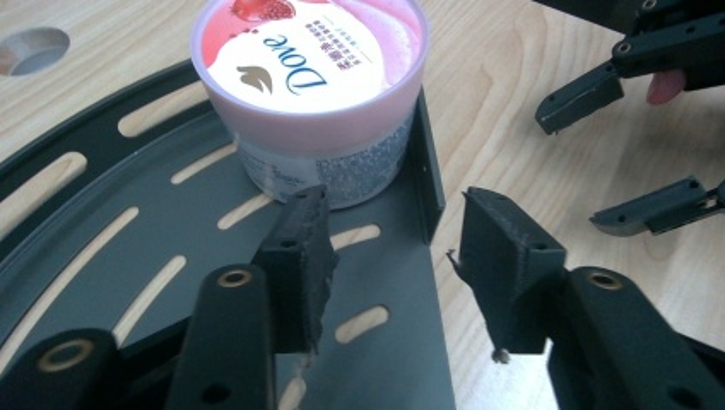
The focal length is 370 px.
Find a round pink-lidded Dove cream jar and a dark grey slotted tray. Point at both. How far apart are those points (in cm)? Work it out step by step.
Round pink-lidded Dove cream jar: at (308, 64), depth ≈ 14.0 cm
Dark grey slotted tray: at (382, 371), depth ≈ 15.3 cm
Offset across the image ≈ 12.6 cm
Depth offset = 15.3 − 14.0 = 1.3 cm
Total distance = √(offset across the image² + depth offset²) = √(12.6² + 1.3²) = 12.7 cm
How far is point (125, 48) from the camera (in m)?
0.253
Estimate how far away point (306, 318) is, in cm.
7.7
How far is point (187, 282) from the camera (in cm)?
17.1
